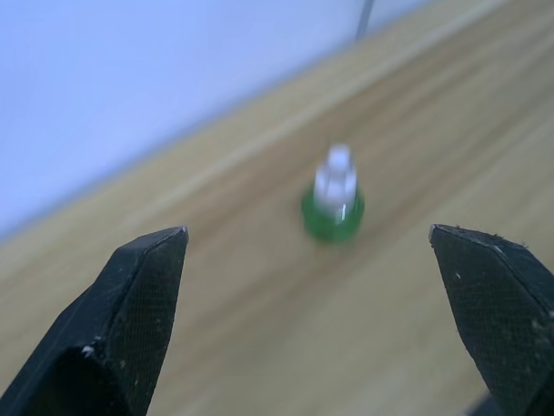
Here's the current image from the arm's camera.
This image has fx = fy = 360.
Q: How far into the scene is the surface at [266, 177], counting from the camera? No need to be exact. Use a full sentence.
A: Looking through the camera, the surface at [266, 177] is about 31 cm away.
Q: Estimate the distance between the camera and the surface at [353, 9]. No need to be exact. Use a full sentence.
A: Seen from the camera, the surface at [353, 9] lies at a depth of 38 cm.
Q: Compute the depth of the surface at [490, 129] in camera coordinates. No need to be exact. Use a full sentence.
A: The distance between the camera and the surface at [490, 129] comes out to 31 cm.
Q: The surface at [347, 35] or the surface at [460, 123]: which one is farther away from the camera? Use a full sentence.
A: When the surface at [347, 35] and the surface at [460, 123] are compared by camera distance, the farther is the surface at [347, 35].
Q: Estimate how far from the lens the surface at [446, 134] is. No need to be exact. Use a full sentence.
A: The camera is separated from the surface at [446, 134] by 31 cm.
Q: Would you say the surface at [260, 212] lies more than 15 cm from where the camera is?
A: yes
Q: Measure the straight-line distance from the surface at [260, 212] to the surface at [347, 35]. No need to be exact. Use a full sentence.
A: The distance of the surface at [260, 212] from the surface at [347, 35] is about 24 cm.
